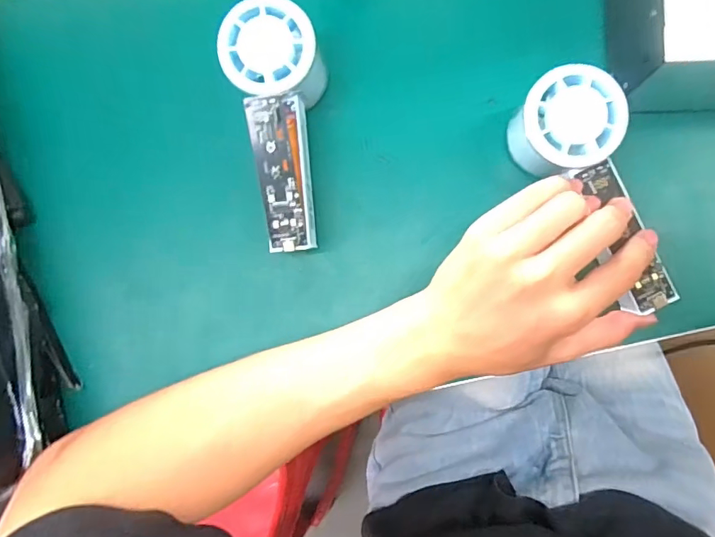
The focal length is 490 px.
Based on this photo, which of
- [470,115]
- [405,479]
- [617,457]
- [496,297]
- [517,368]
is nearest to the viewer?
[496,297]

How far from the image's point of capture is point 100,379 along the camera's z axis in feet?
1.144

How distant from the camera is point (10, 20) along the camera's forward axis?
14.58 inches

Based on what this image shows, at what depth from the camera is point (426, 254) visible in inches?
13.31

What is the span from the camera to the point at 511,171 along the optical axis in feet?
1.103

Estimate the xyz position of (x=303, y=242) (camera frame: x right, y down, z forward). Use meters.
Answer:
(-0.033, -0.017, 0.311)

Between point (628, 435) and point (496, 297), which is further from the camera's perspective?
point (628, 435)

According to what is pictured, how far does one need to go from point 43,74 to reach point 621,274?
0.415 metres

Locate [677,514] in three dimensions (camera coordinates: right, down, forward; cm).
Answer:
(28.2, 21.6, 42.1)

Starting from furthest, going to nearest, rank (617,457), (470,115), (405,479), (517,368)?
1. (405,479)
2. (617,457)
3. (470,115)
4. (517,368)

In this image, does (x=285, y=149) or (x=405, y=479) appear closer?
(x=285, y=149)

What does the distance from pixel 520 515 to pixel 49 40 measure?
1.690ft

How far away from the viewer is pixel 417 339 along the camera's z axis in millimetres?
290

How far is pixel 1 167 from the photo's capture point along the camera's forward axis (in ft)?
1.164

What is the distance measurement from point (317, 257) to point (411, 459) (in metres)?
0.272

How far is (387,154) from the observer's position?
348 mm

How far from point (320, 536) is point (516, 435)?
0.823 meters

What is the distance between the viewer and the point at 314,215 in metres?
0.332

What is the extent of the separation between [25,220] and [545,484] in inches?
17.93

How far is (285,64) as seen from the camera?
0.291 metres

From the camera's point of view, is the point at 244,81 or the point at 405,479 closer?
the point at 244,81

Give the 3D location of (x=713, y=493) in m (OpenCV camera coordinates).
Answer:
(0.332, 0.209, 0.443)

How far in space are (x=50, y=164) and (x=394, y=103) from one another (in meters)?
0.250
